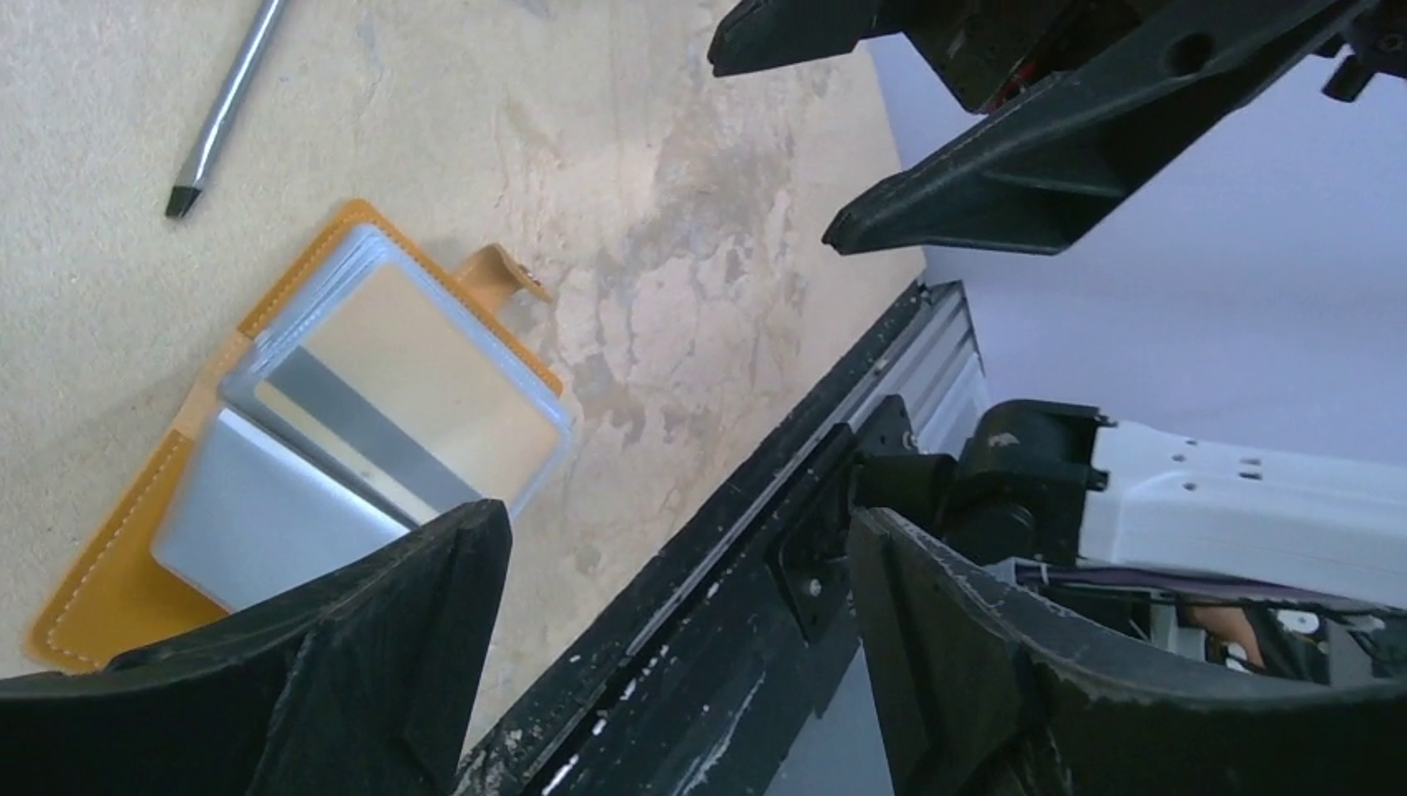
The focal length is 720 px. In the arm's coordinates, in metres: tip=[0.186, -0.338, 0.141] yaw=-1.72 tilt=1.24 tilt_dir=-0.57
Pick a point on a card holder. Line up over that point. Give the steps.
Card holder: pixel (120, 606)
Where the gripper would land: (373, 528)
Offset right in the image ≈ -0.065 m
Offset up in the image ≈ -0.021 m
Image right, in the arm's axes = (cos(yaw), sin(yaw)) = (cos(-1.72), sin(-1.72)) = (-0.149, -0.989)
Image up, in the arm's axes = (-sin(yaw), cos(yaw)) = (0.989, -0.149)
Move = offset right × image right + offset up × image up = -0.065 × (-0.149, -0.989) + (-0.021) × (0.989, -0.149) = (-0.011, 0.067) m
New position = tip + move = (0.186, -0.338) + (-0.011, 0.067) = (0.175, -0.271) m
Distance to move = √((-0.011)² + 0.067²) = 0.068 m
Already lined up (within 0.02 m)? 0.068 ≥ 0.02, so no
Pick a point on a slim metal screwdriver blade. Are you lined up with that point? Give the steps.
Slim metal screwdriver blade: pixel (193, 174)
Where the gripper would land: (373, 528)
Offset right in the image ≈ -0.065 m
Offset up in the image ≈ 0.094 m
Image right, in the arm's axes = (cos(yaw), sin(yaw)) = (cos(-1.72), sin(-1.72)) = (-0.149, -0.989)
Image up, in the arm's axes = (-sin(yaw), cos(yaw)) = (0.989, -0.149)
Move = offset right × image right + offset up × image up = -0.065 × (-0.149, -0.989) + 0.094 × (0.989, -0.149) = (0.103, 0.050) m
New position = tip + move = (0.186, -0.338) + (0.103, 0.050) = (0.289, -0.288) m
Distance to move = √(0.103² + 0.050²) = 0.114 m
Lined up (within 0.02 m)? 0.114 ≥ 0.02, so no
